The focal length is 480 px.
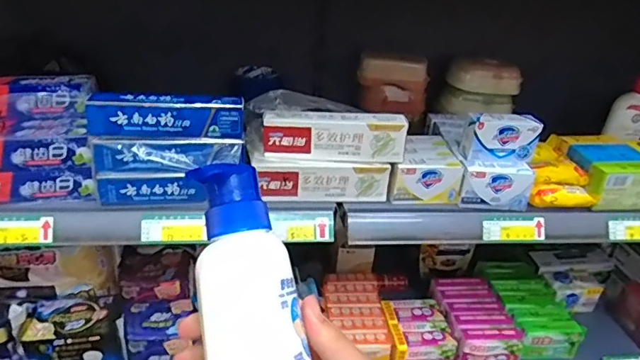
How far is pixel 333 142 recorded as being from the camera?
64.4cm

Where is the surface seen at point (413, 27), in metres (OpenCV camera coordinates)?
(0.211, -0.346, 1.078)

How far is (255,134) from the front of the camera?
0.669 meters

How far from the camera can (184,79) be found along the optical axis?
89.4 cm

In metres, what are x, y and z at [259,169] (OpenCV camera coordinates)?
(-0.083, -0.014, 0.652)

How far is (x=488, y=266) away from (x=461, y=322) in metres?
0.204

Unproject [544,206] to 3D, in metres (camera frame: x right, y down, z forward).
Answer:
(0.330, 0.039, 0.699)

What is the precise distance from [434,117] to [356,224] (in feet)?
0.914

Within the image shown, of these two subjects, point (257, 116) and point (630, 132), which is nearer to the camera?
point (257, 116)

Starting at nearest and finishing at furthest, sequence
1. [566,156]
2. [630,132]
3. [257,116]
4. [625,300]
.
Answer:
1. [257,116]
2. [566,156]
3. [630,132]
4. [625,300]

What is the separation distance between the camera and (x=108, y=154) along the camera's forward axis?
0.599 m

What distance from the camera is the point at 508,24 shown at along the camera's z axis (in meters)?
0.908

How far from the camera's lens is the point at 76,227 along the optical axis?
0.618m

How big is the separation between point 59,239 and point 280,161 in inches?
11.88

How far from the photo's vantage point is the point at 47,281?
0.793 m

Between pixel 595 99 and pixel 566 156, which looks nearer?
pixel 566 156

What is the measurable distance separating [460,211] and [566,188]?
0.163 metres

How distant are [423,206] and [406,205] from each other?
0.024 meters

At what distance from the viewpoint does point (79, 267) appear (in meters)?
0.789

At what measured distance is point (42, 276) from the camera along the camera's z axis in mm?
789

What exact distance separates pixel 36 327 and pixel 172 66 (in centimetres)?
49.1

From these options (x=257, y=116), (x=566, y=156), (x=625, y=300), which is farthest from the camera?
(x=625, y=300)
